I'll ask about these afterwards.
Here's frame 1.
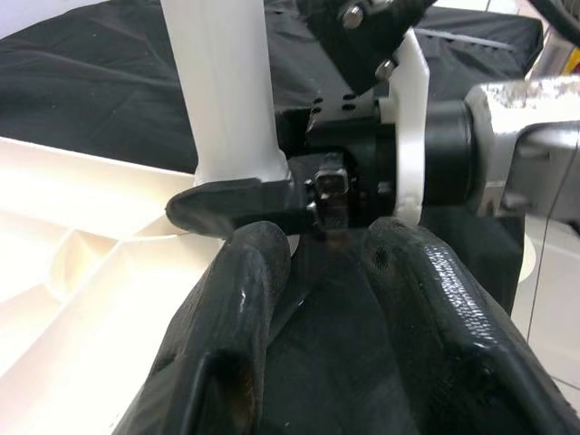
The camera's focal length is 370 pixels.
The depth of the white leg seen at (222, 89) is 14 cm.
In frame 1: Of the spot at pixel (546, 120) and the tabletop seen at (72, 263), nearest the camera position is the spot at pixel (546, 120).
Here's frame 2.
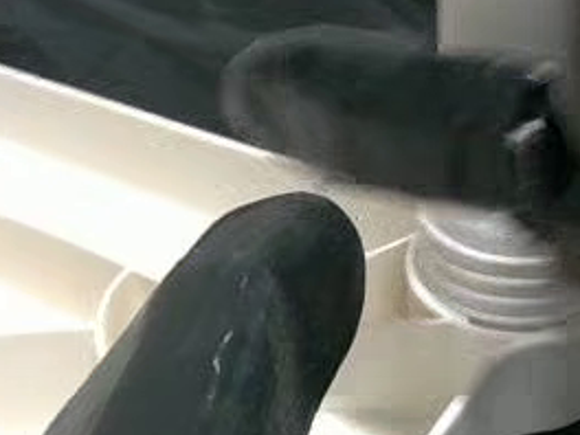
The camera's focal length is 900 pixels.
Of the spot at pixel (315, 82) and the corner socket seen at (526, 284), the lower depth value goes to the spot at pixel (315, 82).
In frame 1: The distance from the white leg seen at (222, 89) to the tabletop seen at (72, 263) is 12 cm.
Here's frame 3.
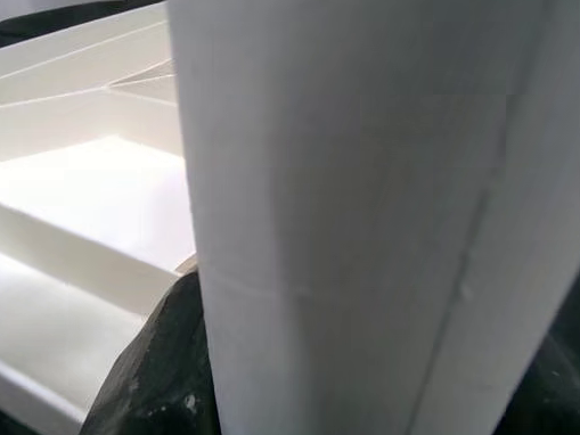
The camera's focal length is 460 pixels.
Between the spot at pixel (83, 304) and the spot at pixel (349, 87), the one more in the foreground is the spot at pixel (349, 87).
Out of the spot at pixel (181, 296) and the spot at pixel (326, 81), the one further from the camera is the spot at pixel (181, 296).
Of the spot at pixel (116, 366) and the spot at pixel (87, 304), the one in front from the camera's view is the spot at pixel (116, 366).
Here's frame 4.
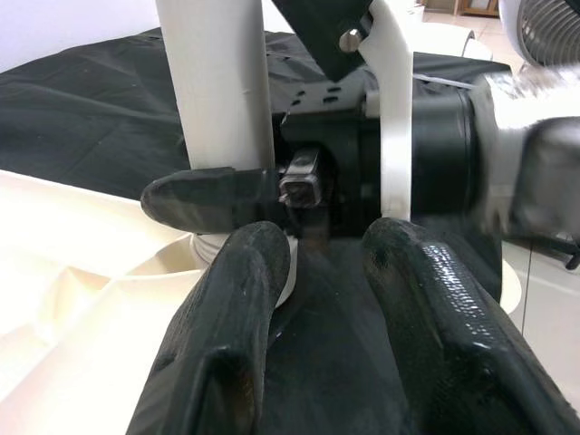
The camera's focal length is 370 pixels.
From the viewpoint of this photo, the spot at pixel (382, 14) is 10 cm away.
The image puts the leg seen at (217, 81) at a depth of 14 cm.
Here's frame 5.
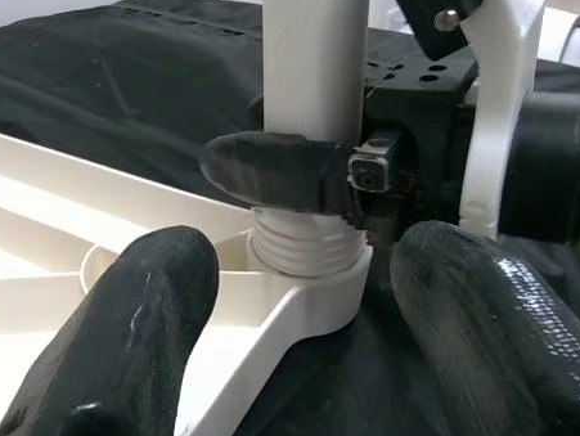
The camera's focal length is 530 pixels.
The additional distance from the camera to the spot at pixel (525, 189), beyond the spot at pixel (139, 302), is 8 cm.
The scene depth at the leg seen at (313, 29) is 17 cm.
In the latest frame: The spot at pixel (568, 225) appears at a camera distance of 15 cm.
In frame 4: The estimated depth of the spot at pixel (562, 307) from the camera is 87 cm.
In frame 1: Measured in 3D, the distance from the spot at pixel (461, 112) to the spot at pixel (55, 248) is 20 cm.
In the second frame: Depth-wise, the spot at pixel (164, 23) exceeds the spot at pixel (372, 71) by 28 cm.
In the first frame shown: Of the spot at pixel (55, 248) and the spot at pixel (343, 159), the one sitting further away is the spot at pixel (55, 248).
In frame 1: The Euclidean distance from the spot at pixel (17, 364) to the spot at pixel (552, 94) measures 23 cm.
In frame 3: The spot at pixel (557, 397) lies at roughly 6 cm from the camera.
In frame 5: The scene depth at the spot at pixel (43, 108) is 42 cm.
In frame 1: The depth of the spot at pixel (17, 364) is 14 cm.
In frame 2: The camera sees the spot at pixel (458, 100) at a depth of 13 cm.
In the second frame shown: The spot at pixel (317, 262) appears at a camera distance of 9 cm.
